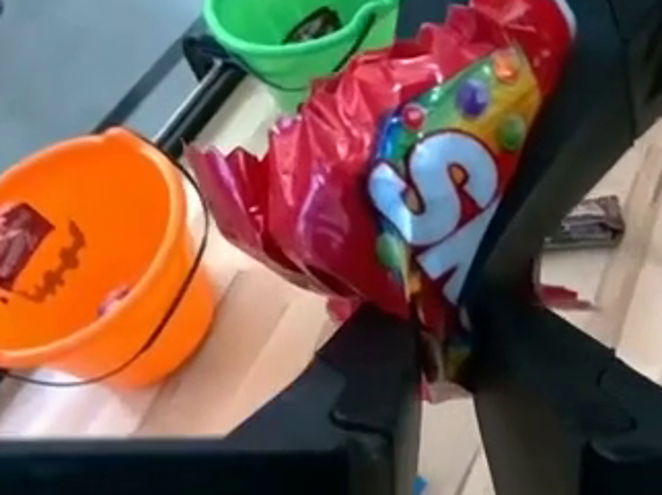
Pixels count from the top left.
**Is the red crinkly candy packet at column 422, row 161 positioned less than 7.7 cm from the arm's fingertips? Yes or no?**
yes

